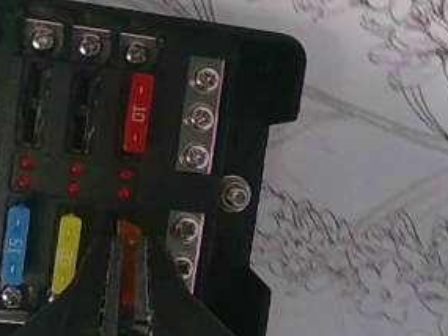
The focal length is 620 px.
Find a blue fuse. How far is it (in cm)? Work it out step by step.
Location: (16, 226)
Edges: (10, 284), (20, 204)
Size in the image = sqrt((20 - 10)**2 + (284 - 204)**2) = 81 px
Physical size ~ 2.0 cm
Depth = focal length * physical size / size in the image = 620 * 2.0 / 81 = 15.3 cm
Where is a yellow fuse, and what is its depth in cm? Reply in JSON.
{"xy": [69, 231], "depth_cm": 15.6}
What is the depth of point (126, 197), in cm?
15.9
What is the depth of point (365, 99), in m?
0.19
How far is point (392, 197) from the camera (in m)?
0.20
